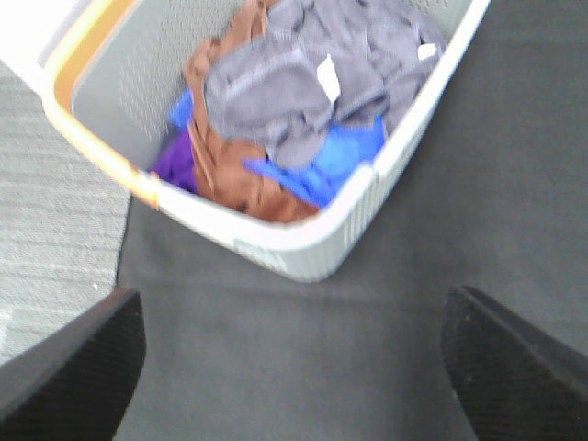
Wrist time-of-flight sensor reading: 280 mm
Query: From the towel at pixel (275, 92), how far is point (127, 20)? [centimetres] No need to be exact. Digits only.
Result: 14
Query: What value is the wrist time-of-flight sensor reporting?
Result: 280 mm
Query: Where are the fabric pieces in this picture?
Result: The fabric pieces are piled inside the pale bin, which is on a dark surface.
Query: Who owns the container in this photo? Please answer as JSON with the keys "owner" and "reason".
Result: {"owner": null, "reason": "I can't tell who owns it from the photo."}
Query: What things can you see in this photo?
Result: I can see a pale bin holding grey, brown, blue and purple cloths, a dark surface, and two dark gripper fingers at the bottom edge.
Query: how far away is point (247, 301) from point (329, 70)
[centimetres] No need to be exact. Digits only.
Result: 24
